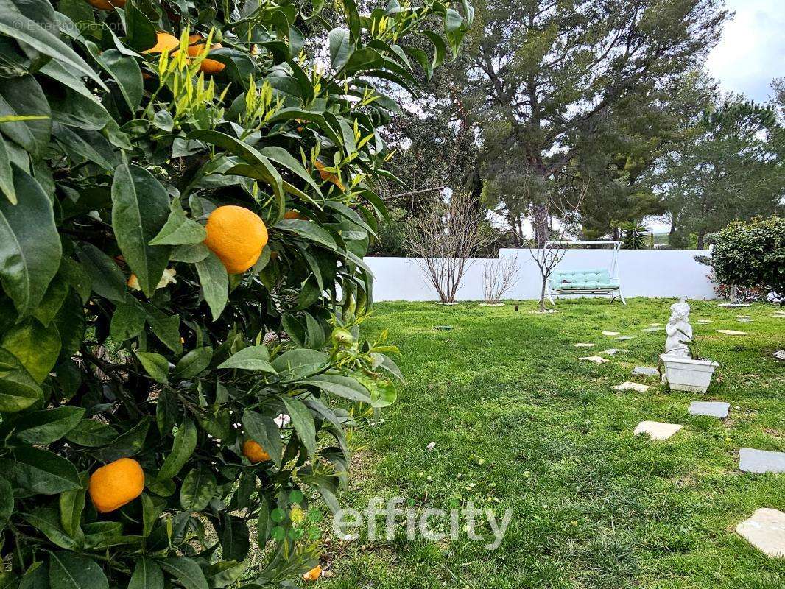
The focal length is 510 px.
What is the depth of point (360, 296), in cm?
152.4
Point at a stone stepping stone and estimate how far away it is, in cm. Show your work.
Position in the image: (657, 430)
Edges: (635, 428), (680, 428)
Span in the image = 680 - 635 = 45 px
Physical span ≈ 33.7 cm
Depth = focal length · physical span / span in the image = 510 · 33.7 / 45 = 381.9 cm
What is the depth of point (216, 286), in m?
1.201
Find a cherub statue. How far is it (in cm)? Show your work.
Position in the image: (678, 330)
Edges: (677, 355), (680, 300)
Span in the image = √((680 - 677)² + (355 - 300)²) = 55 px
Physical span ≈ 51.2 cm
Depth = focal length · physical span / span in the image = 510 · 51.2 / 55 = 474.8 cm
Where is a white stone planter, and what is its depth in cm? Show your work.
Position in the image: (688, 373)
Edges: (665, 368), (710, 378)
Span in the image = √((710 - 665)² + (378 - 368)²) = 46 px
Physical span ≈ 41.7 cm
Depth = focal length · physical span / span in the image = 510 · 41.7 / 46 = 462.3 cm
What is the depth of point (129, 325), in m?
1.237
